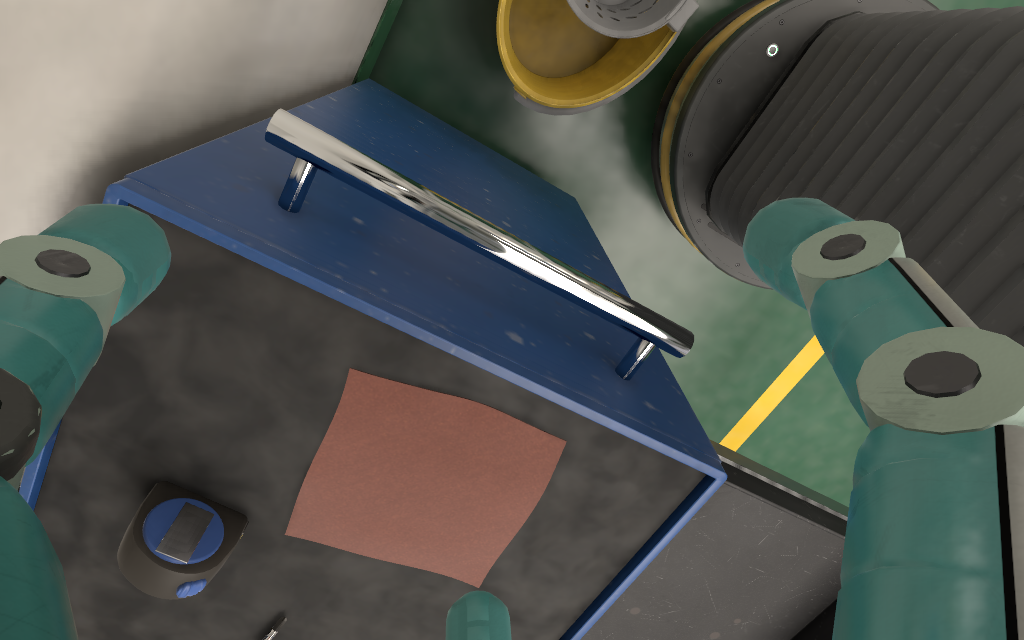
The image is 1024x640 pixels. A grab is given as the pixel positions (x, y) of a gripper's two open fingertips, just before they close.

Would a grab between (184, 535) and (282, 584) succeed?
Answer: No

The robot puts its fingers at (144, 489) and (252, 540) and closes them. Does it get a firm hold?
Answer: No

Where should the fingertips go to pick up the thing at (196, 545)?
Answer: [[115, 521], [233, 569]]

